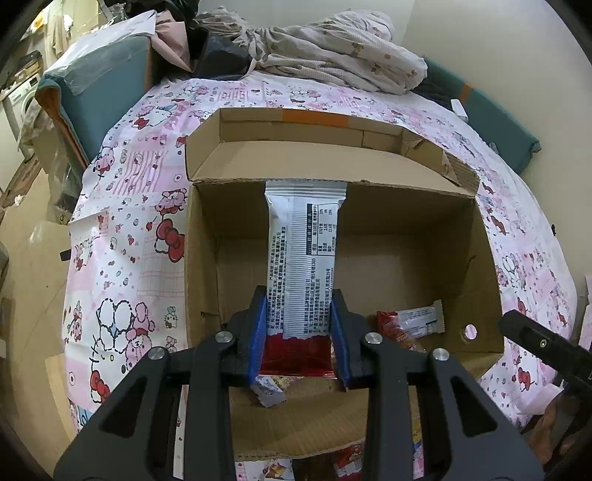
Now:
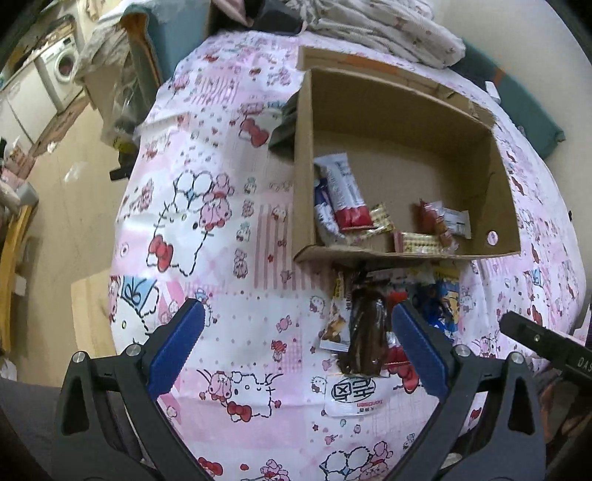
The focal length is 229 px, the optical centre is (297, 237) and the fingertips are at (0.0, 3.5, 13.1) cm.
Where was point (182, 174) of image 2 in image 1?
[102, 303]
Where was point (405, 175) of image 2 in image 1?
[357, 278]
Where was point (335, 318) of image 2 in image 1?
[275, 463]
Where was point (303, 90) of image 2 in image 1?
[192, 210]
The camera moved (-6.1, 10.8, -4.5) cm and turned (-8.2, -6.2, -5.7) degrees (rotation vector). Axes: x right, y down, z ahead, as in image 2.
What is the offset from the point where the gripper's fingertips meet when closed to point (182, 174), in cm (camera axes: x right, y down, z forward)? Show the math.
In image 1: (102, 303)
Lens distortion: too large to triangulate
Depth by eye ≈ 26.7 cm
Right of the camera ≈ -15.3 cm
Down from the camera ≈ -8.4 cm
From the fingertips = (right, down, depth) − fingertips = (-15.3, -8.4, 26.7) − (0.0, 3.5, 13.1) = (-15.3, -11.9, 13.6) cm
Between the fingers? no
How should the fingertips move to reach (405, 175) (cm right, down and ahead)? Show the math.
In image 1: (357, 278)
Lens distortion: too large to triangulate
Depth by eye ≈ 28.9 cm
Right of the camera ≈ 15.3 cm
Down from the camera ≈ -8.8 cm
From the fingertips = (right, down, depth) − fingertips = (15.3, -8.8, 28.9) − (0.0, 3.5, 13.1) = (15.3, -12.3, 15.8) cm
Between the fingers? no
